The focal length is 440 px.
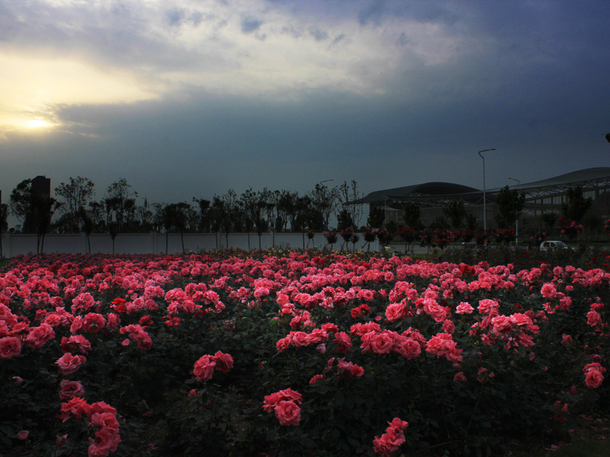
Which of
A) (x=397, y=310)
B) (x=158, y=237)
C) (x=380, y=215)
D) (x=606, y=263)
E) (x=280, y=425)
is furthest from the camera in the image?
(x=380, y=215)

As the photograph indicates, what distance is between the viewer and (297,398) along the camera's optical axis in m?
2.42

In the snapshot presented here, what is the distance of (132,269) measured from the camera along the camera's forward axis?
23.0 ft

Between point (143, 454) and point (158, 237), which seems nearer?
point (143, 454)

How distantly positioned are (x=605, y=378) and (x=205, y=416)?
3471 millimetres

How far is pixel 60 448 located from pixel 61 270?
5193 millimetres

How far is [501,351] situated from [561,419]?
705mm

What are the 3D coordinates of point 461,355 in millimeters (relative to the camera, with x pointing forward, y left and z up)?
(2827, -1012, -822)

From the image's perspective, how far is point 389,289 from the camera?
5222 mm

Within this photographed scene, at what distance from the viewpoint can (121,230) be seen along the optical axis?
40.2 m

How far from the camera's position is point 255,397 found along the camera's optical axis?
3.71 metres

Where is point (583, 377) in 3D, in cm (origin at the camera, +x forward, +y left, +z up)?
(362, -232, -124)

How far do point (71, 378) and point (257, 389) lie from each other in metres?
1.33

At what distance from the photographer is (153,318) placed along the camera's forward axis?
4.39 meters

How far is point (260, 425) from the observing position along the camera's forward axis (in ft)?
8.88

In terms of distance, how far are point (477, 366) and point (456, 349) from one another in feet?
1.53

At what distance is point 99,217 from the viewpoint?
1603 inches

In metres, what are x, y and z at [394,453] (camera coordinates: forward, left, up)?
(2.59, -0.53, -1.33)

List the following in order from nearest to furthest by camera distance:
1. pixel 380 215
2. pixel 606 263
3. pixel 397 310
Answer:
pixel 397 310 → pixel 606 263 → pixel 380 215

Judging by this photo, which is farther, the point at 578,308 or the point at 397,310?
the point at 578,308

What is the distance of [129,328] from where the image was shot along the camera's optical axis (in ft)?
11.0

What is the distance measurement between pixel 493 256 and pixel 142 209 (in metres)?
38.3

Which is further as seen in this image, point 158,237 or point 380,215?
point 380,215
